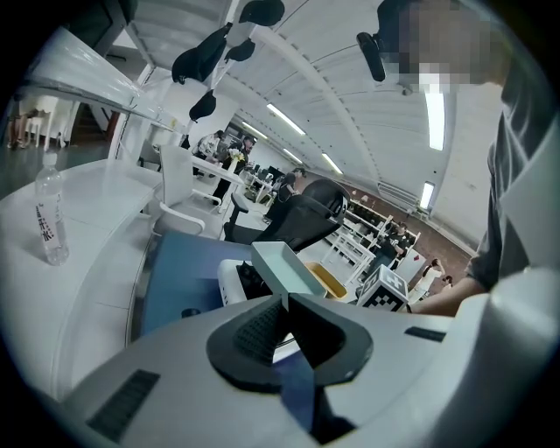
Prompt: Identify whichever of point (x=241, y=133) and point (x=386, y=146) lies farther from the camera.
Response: point (x=241, y=133)

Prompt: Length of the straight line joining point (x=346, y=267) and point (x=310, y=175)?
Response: 3.62 meters

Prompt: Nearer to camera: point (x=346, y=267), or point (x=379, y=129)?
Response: point (x=379, y=129)

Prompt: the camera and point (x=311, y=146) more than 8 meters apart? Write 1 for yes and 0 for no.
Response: 0

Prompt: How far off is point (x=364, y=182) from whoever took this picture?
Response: 4.22 meters

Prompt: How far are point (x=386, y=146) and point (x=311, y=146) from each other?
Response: 2.80 meters

